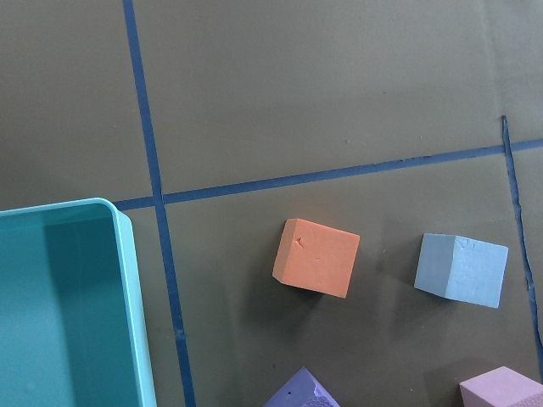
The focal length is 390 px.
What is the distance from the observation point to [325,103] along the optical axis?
1.409 ft

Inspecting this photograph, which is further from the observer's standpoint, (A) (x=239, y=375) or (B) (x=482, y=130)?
(B) (x=482, y=130)

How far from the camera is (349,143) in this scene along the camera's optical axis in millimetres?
432

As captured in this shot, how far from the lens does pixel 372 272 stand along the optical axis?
0.430 meters

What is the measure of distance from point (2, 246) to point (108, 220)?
98 millimetres

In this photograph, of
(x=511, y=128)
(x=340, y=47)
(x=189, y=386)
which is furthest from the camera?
(x=511, y=128)

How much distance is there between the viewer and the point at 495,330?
0.452 m

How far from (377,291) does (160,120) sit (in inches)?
11.48

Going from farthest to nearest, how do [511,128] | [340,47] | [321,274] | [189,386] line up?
[511,128], [340,47], [189,386], [321,274]

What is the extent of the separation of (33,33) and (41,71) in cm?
3.9

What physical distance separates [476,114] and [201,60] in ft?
1.046

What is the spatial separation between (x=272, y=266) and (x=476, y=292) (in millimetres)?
202

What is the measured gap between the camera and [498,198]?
0.460 meters

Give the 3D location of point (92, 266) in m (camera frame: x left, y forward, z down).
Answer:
(0.173, 0.381, 0.059)

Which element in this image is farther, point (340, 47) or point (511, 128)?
point (511, 128)

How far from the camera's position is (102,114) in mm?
390

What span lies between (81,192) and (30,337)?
14.3 centimetres

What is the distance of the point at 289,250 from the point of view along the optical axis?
357 mm

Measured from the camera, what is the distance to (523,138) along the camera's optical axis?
0.469m

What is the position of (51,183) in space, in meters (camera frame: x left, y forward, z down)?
(0.212, 0.379, -0.021)

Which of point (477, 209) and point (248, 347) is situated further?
point (477, 209)

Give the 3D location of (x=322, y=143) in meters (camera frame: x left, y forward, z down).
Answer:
(-0.055, 0.427, -0.067)

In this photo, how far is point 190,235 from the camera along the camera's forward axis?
0.399 m
